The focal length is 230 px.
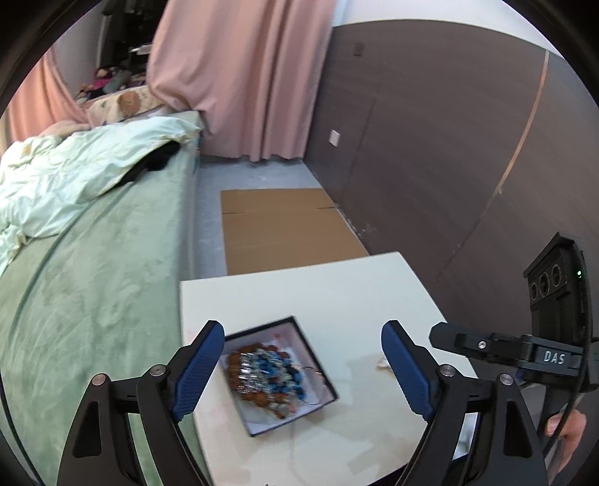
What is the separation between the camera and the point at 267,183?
1446mm

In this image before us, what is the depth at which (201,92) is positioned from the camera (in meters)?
1.06

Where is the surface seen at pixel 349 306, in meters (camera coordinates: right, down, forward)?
(0.078, 0.076, 0.366)

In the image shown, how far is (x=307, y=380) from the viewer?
26.5 cm

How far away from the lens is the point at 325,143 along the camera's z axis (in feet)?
4.57

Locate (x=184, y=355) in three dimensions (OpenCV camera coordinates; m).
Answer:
(-0.049, 0.040, 0.082)

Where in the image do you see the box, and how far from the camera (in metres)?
(279,375), 0.231 metres

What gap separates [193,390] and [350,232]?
3.985ft

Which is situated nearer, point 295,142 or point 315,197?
point 315,197

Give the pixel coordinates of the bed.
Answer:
[94,299]

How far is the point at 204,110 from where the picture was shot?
1.15 m

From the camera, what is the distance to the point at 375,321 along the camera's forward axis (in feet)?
1.16

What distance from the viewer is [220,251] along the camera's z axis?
0.98 meters

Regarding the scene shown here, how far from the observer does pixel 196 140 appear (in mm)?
945

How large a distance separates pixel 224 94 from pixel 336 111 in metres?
0.72

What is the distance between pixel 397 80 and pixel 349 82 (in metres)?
0.41

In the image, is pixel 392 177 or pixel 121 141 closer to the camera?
pixel 121 141

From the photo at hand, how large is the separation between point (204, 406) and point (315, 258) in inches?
34.52

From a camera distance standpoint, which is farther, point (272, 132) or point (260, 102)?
point (272, 132)
